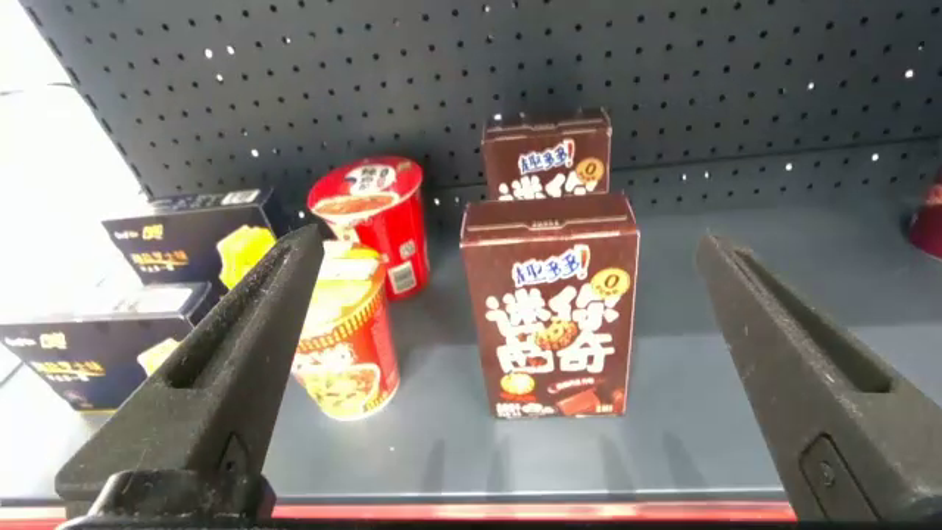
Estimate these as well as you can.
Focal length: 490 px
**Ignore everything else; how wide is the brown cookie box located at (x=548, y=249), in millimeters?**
87 millimeters

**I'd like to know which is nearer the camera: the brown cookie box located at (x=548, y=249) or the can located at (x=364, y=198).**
The brown cookie box

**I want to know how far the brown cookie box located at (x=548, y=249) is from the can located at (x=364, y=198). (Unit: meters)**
0.194 meters

